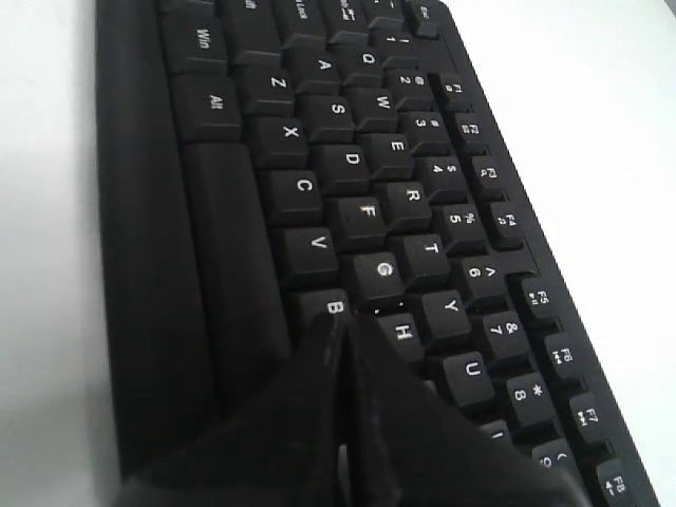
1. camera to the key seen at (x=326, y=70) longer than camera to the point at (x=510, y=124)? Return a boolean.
False
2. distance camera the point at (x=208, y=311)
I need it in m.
0.13
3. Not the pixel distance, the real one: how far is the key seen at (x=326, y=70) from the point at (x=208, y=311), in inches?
4
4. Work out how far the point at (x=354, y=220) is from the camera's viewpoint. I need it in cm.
15
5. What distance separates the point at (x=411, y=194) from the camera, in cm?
17
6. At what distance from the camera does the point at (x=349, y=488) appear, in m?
0.12
